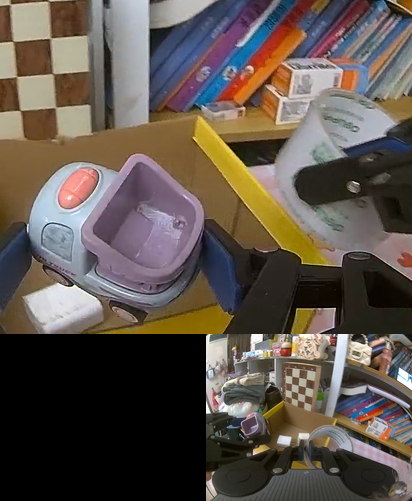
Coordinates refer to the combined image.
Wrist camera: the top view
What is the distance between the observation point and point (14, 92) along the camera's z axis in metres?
0.329

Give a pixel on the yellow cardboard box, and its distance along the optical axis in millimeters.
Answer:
[254, 183], 323 millimeters

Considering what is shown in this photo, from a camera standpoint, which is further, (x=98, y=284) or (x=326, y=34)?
(x=326, y=34)

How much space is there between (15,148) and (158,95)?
0.266 m

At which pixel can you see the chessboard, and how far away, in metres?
[13, 51], 0.311 metres

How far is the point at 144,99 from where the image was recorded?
0.475 m

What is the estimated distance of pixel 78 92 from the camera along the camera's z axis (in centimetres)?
35.0

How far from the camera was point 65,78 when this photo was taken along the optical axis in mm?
339

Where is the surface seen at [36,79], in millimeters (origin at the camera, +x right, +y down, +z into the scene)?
(-139, -73, 330)

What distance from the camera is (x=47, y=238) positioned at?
0.117 metres

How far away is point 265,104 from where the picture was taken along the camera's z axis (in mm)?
615

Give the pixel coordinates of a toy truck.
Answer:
[116,234]

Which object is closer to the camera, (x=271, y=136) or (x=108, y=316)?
(x=108, y=316)

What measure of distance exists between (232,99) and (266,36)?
10.2 centimetres

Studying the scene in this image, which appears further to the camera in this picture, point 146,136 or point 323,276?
point 146,136

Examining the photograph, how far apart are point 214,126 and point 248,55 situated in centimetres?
11.5

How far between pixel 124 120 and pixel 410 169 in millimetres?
392

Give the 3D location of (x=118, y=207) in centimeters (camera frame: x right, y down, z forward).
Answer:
(-2.5, 1.2, 12.3)

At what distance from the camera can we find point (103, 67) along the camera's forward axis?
47.2cm

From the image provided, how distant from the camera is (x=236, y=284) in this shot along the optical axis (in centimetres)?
10.3
